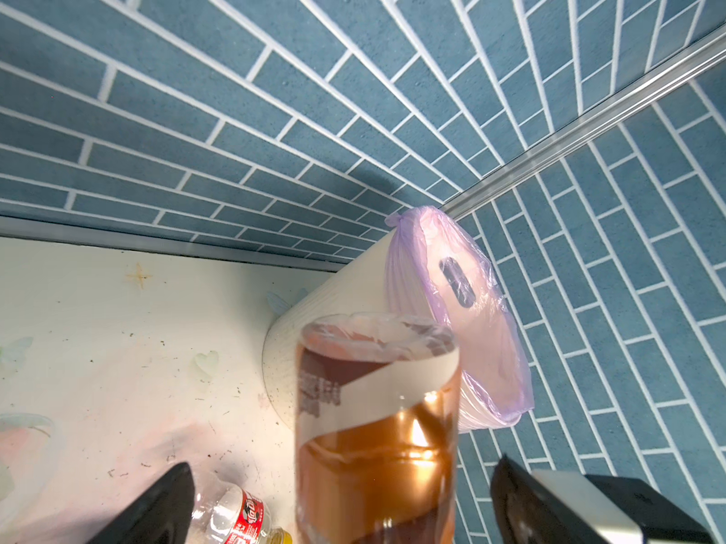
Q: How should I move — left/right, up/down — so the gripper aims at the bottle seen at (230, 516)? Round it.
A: Left: 4 inches and down: 10 inches
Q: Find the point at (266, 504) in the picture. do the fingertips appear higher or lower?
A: Higher
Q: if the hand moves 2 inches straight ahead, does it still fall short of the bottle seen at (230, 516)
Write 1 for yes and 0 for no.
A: 1
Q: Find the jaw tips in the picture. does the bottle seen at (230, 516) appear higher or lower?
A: Lower
